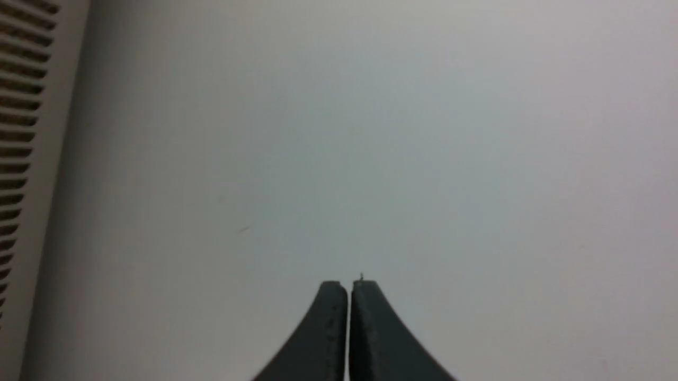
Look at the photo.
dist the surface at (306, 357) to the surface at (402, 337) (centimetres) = 1.9
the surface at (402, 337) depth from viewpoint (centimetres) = 8.8
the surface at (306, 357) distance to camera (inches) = 3.2
